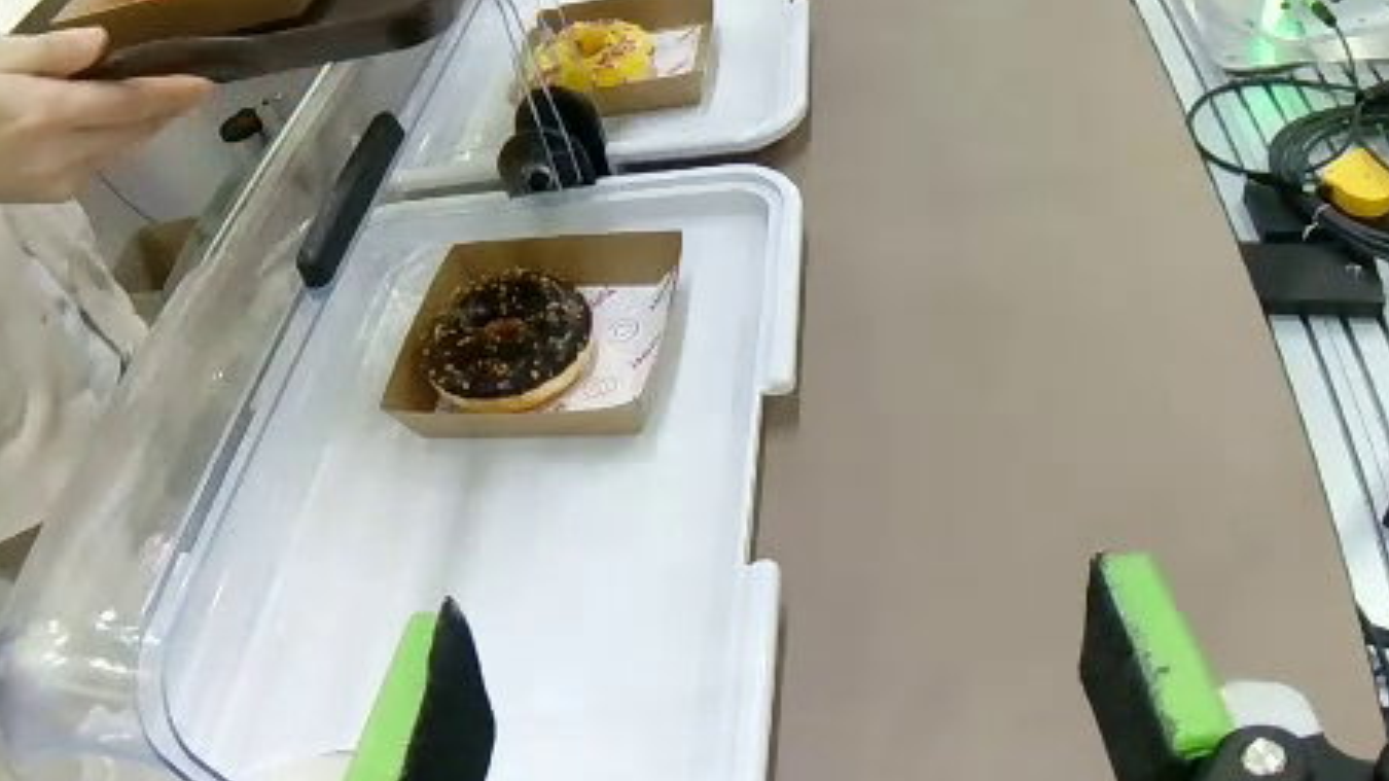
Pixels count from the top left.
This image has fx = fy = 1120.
20 cm wide hole, the chocolate donut located at (507, 344) pass or not
Yes or no?
Answer:
Yes.
Of the chocolate donut located at (507, 344) and the white tray located at (603, 575), which is a longer way from the camera? Answer in a sentence.
Answer:
The chocolate donut, it's more distant.
